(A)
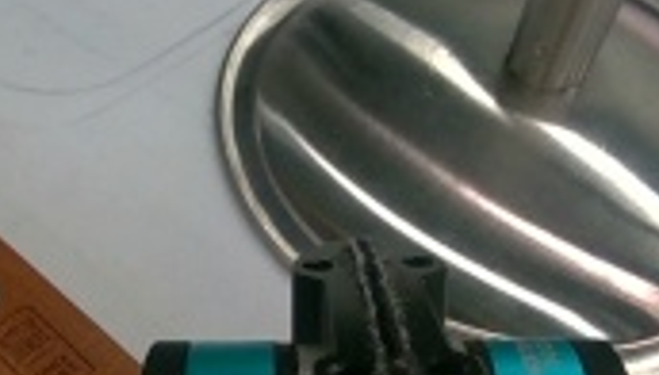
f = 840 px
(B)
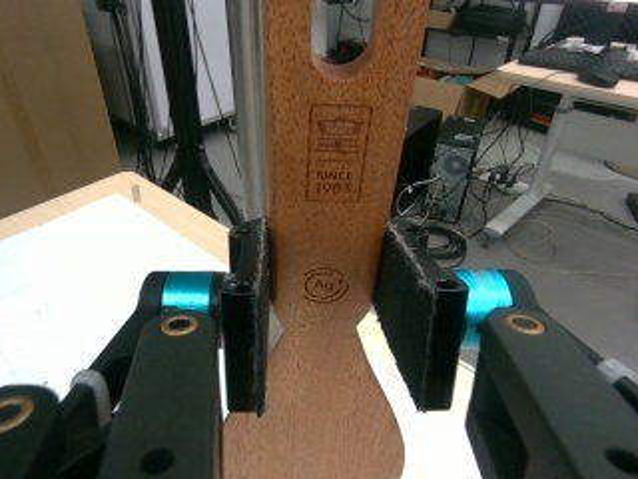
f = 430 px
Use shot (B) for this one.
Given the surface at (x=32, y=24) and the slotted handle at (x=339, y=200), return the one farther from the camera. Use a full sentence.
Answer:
Checking the surface at (x=32, y=24) against the slotted handle at (x=339, y=200), the farther from the camera turns out to be the surface at (x=32, y=24).
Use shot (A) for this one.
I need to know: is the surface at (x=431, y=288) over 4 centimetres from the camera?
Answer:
yes
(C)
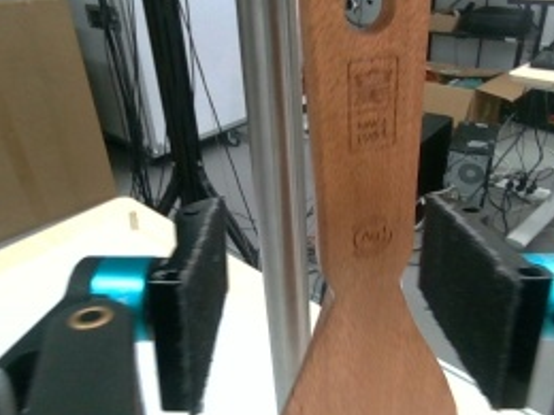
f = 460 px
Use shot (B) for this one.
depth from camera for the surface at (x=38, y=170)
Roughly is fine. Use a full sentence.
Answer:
From the lens, the surface at (x=38, y=170) is about 180 centimetres away.
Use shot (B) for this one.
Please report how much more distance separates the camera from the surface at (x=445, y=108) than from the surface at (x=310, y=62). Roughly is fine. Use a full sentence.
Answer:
Relative to the camera, the surface at (x=445, y=108) is deeper than the surface at (x=310, y=62) by 225 centimetres.
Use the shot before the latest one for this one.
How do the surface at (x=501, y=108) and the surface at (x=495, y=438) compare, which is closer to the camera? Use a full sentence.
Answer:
Out of the surface at (x=501, y=108) and the surface at (x=495, y=438), closest to the camera is the surface at (x=495, y=438).
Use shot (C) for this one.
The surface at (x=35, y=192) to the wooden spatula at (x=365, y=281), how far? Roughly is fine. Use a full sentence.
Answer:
distance from the surface at (x=35, y=192) to the wooden spatula at (x=365, y=281) is roughly 213 centimetres
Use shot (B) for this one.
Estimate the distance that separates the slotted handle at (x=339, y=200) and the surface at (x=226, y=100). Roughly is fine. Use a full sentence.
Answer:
The distance of the slotted handle at (x=339, y=200) from the surface at (x=226, y=100) is about 250 centimetres.
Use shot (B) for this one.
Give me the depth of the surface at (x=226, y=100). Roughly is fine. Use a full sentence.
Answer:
In camera coordinates, the surface at (x=226, y=100) has a depth of 241 centimetres.
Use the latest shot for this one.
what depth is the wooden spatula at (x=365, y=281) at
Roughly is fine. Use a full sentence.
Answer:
From where the picture was taken, the wooden spatula at (x=365, y=281) is about 10 centimetres away.
